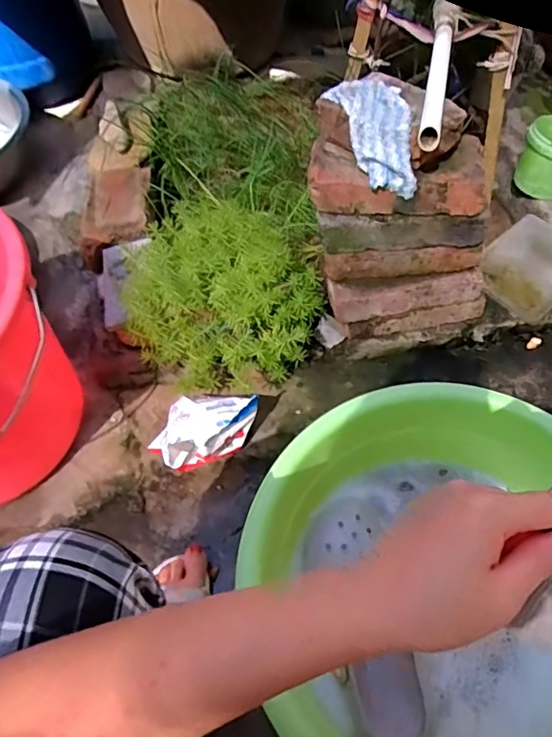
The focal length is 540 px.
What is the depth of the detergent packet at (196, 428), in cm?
76.8
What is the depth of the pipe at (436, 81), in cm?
69.3
